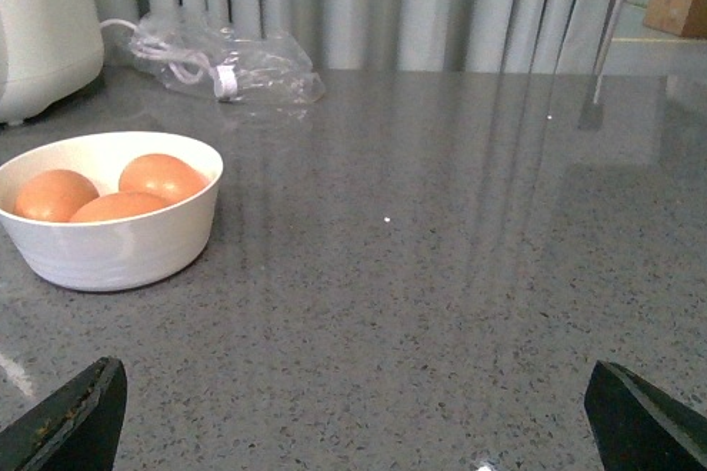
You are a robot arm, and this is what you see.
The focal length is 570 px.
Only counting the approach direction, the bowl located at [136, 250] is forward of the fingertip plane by 15.3 cm.
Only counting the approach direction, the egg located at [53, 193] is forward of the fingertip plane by 18.7 cm.
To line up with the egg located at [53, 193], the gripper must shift left.
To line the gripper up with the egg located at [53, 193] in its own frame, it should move 13.4 cm to the left and 5.0 cm down.
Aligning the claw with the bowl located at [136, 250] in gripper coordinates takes 8.5 cm to the left and 6.3 cm down.
